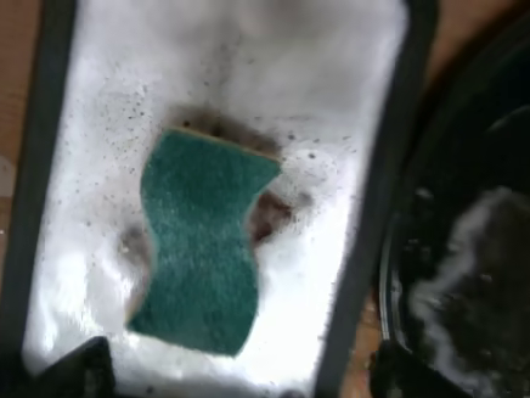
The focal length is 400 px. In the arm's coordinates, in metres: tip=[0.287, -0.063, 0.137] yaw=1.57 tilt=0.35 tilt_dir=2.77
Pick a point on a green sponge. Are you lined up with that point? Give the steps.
Green sponge: pixel (203, 237)
Where the gripper would land: (210, 253)
Offset right in the picture ≈ -0.004 m
Offset up in the picture ≈ 0.008 m
Picture right, in the arm's axes = (cos(yaw), sin(yaw)) = (cos(1.57), sin(1.57)) = (0.001, 1.000)
Picture up, in the arm's axes = (-sin(yaw), cos(yaw)) = (-1.000, 0.001)
Move = offset right × picture right + offset up × picture up = -0.004 × (0.001, 1.000) + 0.008 × (-1.000, 0.001) = (-0.008, -0.004) m
New position = tip + move = (0.287, -0.063) + (-0.008, -0.004) = (0.279, -0.067) m
Distance to move = √((-0.008)² + (-0.004)²) = 0.009 m
Lined up (within 0.02 m)? 0.009 < 0.02, so yes
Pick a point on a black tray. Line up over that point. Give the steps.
Black tray: pixel (371, 183)
Where the gripper would land: (210, 253)
Offset right in the picture ≈ 0.097 m
Offset up in the picture ≈ 0.037 m
Picture right, in the arm's axes = (cos(yaw), sin(yaw)) = (cos(1.57), sin(1.57)) = (0.001, 1.000)
Picture up, in the arm's axes = (-sin(yaw), cos(yaw)) = (-1.000, 0.001)
Move = offset right × picture right + offset up × picture up = 0.097 × (0.001, 1.000) + 0.037 × (-1.000, 0.001) = (-0.037, 0.097) m
New position = tip + move = (0.287, -0.063) + (-0.037, 0.097) = (0.250, 0.034) m
Distance to move = √((-0.037)² + 0.097²) = 0.104 m
Lined up already (within 0.02 m)? 0.104 ≥ 0.02, so no
